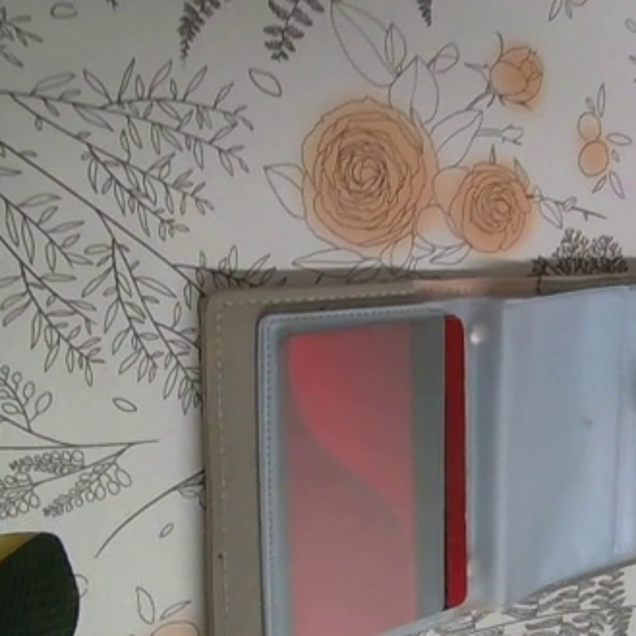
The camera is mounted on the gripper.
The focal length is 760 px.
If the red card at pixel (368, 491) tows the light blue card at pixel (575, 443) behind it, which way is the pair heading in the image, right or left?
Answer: left
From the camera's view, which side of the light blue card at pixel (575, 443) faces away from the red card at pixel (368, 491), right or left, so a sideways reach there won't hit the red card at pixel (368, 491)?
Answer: right
